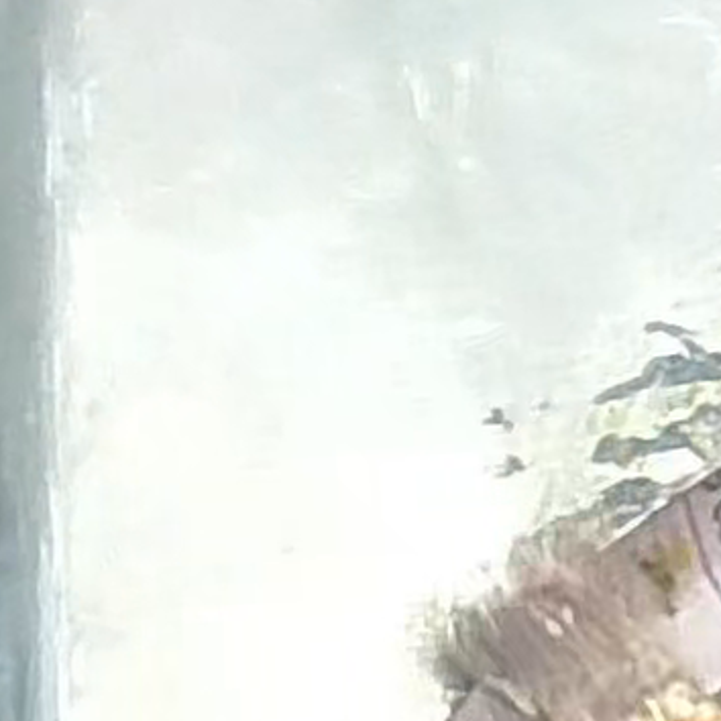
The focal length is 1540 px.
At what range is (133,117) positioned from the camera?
57.7cm

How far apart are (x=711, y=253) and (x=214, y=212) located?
0.601ft

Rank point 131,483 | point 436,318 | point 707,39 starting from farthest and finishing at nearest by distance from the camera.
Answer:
point 707,39 → point 436,318 → point 131,483

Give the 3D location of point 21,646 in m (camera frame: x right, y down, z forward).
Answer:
(-0.101, 0.085, 0.465)

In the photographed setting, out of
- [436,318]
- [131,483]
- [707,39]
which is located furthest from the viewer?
[707,39]

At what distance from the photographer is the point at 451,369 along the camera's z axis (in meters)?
0.536

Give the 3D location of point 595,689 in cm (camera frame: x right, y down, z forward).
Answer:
(7.0, 9.8, 46.0)

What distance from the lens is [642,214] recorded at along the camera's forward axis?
0.573 metres

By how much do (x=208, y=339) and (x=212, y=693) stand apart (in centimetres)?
12.8

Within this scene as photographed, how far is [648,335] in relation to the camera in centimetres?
54.5

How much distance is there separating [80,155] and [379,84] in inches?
4.75

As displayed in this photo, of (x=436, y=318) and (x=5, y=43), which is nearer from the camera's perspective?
(x=436, y=318)

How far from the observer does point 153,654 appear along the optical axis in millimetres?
458

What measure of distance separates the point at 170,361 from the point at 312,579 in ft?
0.299

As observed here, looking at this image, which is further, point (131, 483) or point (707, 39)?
point (707, 39)

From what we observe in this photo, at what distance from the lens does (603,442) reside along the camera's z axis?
20.56 inches

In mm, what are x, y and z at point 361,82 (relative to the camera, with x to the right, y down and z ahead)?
(0, -109, 600)

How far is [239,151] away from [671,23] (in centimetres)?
18.7

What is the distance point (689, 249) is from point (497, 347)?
0.084 meters

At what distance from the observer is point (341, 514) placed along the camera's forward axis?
0.499 metres

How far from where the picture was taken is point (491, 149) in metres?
0.587

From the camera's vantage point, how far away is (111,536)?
47.7 cm
